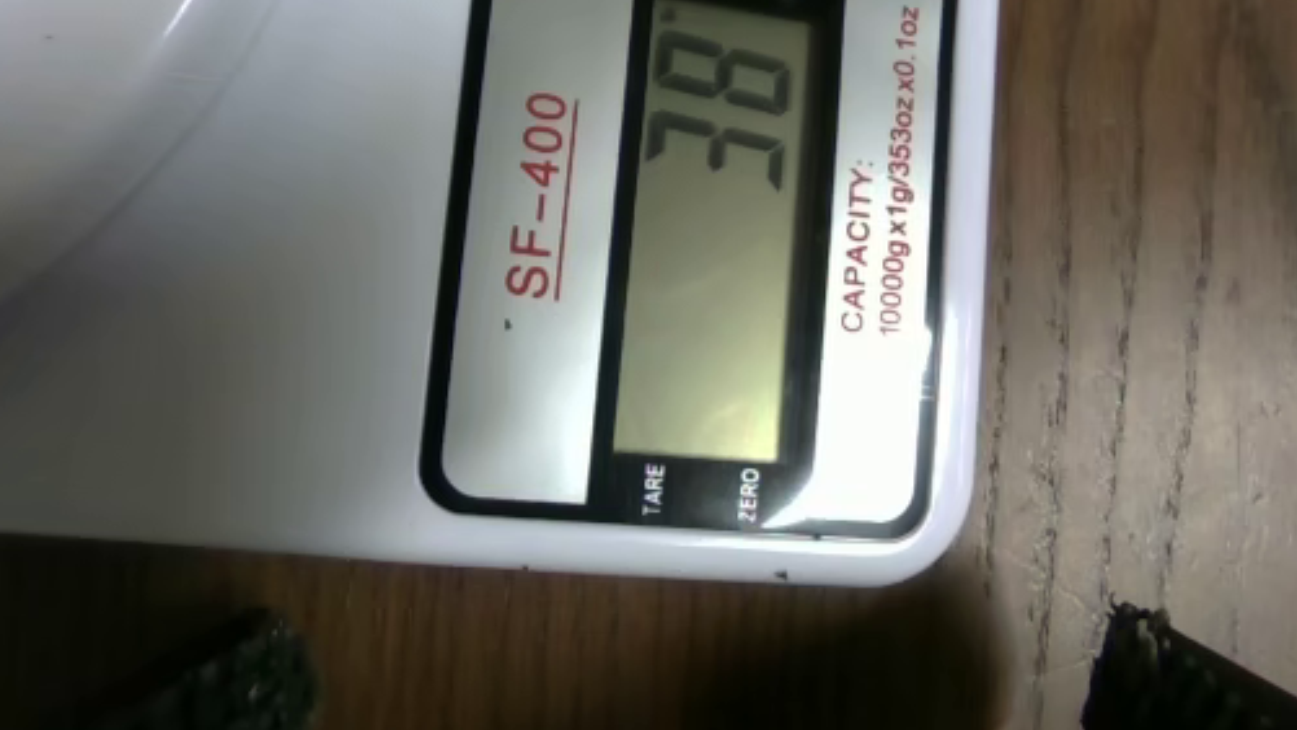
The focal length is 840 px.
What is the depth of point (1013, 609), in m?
0.113
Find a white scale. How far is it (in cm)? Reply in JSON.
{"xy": [433, 218], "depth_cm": 9.0}
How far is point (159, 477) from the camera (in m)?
0.084
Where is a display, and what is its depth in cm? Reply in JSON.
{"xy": [728, 89], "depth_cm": 9.7}
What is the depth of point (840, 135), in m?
0.099
